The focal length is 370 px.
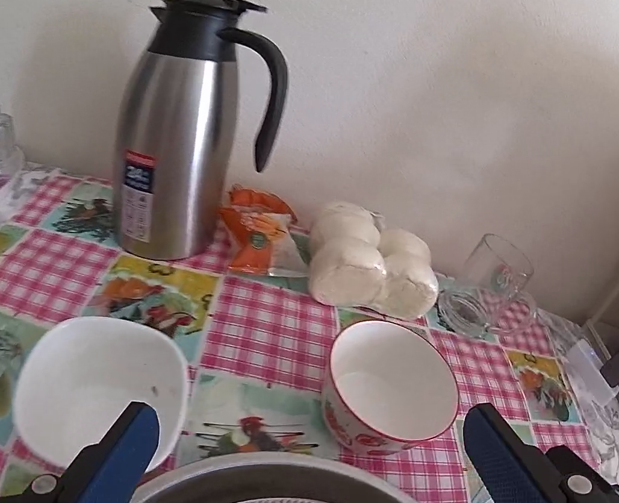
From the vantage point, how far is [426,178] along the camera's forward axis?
0.509 metres

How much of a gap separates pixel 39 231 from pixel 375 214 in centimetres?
41.3

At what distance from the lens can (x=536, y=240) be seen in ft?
1.804

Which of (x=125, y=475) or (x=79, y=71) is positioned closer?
(x=125, y=475)

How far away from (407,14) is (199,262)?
15.68 inches

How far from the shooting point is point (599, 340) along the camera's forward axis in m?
0.556

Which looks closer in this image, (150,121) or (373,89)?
(150,121)

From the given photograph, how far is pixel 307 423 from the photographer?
276 millimetres

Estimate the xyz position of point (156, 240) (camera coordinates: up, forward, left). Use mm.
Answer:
(15, 366, 160)

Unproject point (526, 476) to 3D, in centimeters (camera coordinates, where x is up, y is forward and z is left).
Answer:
(-5.0, 6.3, -5.1)

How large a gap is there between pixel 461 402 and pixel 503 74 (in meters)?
0.426

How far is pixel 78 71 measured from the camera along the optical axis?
1.352ft

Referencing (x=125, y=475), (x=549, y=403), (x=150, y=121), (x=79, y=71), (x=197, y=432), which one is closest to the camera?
(x=125, y=475)

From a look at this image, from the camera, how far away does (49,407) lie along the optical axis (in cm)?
18.6

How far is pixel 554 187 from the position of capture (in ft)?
1.633

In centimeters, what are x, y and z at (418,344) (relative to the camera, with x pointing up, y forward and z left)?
(-8.0, 30.7, -9.7)

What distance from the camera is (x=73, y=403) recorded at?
216 millimetres

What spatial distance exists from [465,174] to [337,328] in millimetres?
307

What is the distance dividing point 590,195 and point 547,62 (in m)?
0.244

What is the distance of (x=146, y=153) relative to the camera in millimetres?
314

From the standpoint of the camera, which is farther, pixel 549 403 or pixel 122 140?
pixel 549 403

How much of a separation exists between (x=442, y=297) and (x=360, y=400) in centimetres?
21.8

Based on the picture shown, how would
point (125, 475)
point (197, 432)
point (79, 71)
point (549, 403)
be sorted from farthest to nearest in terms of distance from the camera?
1. point (79, 71)
2. point (549, 403)
3. point (197, 432)
4. point (125, 475)
